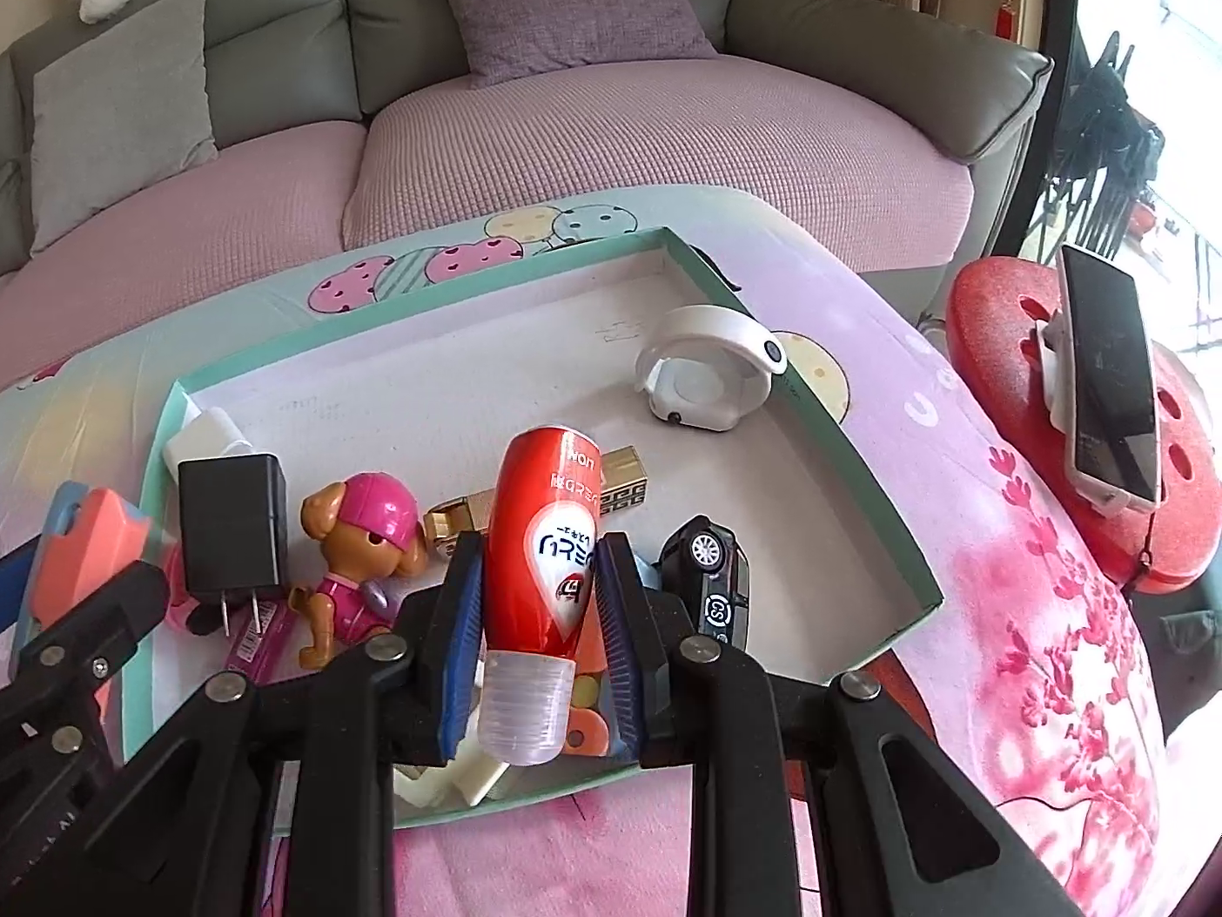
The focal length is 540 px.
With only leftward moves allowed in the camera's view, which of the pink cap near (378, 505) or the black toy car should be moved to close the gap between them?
The black toy car.
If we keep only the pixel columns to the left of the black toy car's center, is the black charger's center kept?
Yes.
